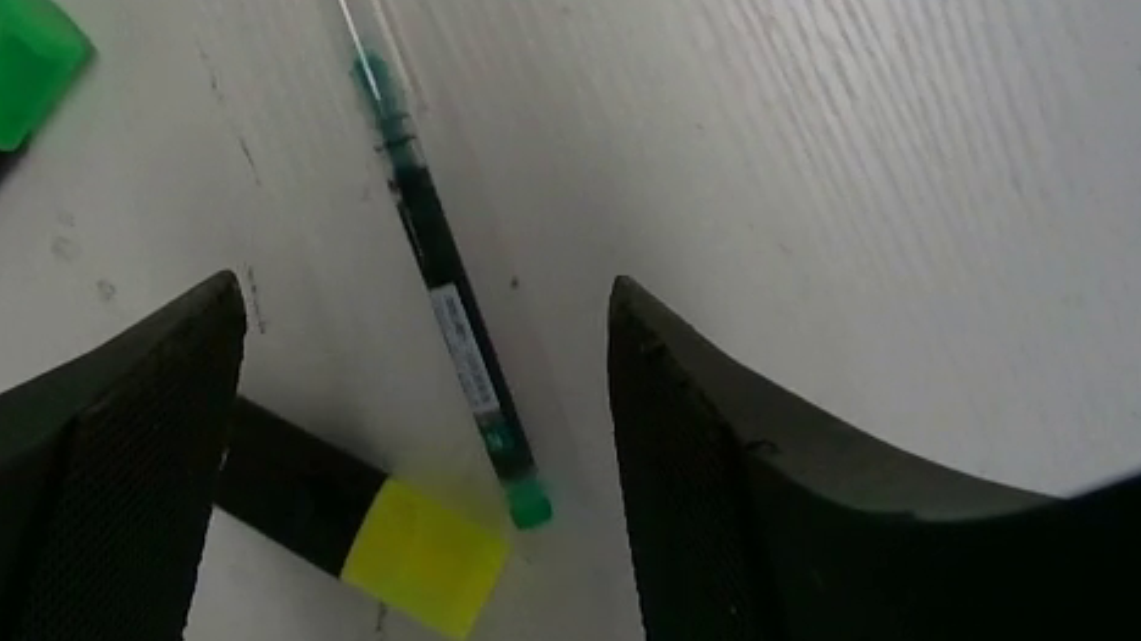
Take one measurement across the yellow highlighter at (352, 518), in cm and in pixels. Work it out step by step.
Actual size: about 2.6 cm
Opposite edges: (324, 571), (379, 470)
Apparent size = sqrt((379 - 324)^2 + (571 - 470)^2) = 115 px
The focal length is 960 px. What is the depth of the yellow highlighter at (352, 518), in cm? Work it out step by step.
Distance from the camera = focal length * actual size / apparent size = 960 * 2.6 / 115 = 21.7 cm
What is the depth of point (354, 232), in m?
0.222
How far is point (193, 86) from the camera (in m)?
0.226
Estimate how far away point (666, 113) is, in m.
0.204
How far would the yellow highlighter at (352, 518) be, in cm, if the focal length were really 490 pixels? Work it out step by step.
Distance from the camera = focal length * actual size / apparent size = 490 * 2.6 / 115 = 11.1 cm
